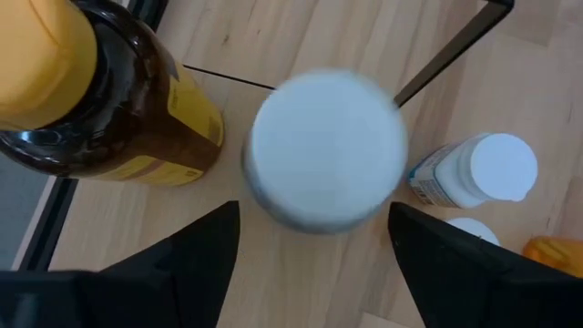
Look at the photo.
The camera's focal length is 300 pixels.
Query: Can the hand, opened 3 centimetres, get around the white-capped bottle at (328, 149)? (yes/no)
Result: no
Query: Give an estimate of the distance between the yellow cap at (44, 62) and the white bottle at (473, 173). In cm, please. Round it.
Result: It comes to 19 centimetres.
Query: i need the depth for the white-capped bottle at (328, 149)
In cm, please. Round it.
Result: I'd say 9 centimetres.
